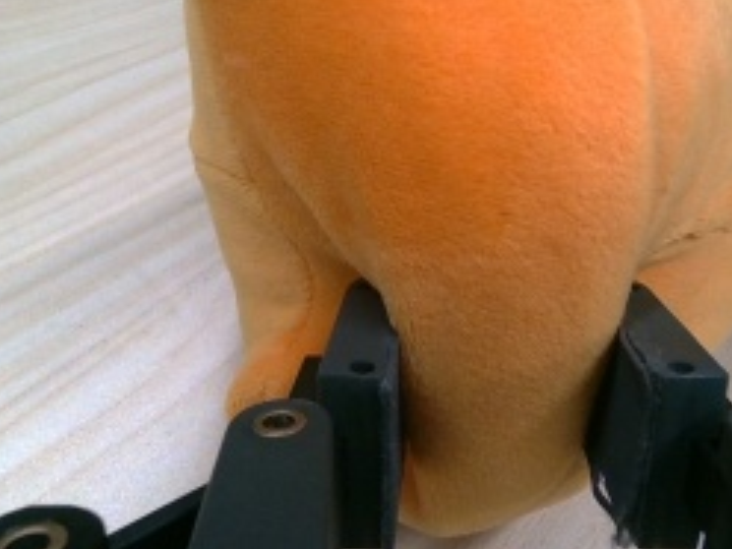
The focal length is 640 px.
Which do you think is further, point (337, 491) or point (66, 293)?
point (66, 293)

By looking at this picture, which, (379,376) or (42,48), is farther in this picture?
(42,48)

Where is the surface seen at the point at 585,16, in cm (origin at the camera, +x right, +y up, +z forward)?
(2.5, 2.9, 7.1)

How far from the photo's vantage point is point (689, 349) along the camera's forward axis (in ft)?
0.25

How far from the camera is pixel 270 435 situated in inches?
2.78

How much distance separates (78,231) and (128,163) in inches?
1.17

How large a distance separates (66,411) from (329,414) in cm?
9.5

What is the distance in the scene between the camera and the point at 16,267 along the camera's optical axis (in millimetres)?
171

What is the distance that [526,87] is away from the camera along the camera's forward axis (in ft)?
0.23

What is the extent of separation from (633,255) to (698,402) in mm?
20

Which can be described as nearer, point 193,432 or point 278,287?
point 278,287

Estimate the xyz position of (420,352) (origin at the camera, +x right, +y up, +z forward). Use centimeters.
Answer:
(0.7, -1.0, 8.4)

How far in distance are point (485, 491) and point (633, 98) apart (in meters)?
0.06

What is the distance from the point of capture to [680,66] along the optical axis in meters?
0.09

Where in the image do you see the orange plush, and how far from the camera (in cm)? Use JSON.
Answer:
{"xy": [491, 160], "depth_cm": 7.3}

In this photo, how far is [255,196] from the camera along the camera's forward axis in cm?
10.0

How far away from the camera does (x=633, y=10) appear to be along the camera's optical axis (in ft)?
0.24

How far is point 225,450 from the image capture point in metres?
0.07
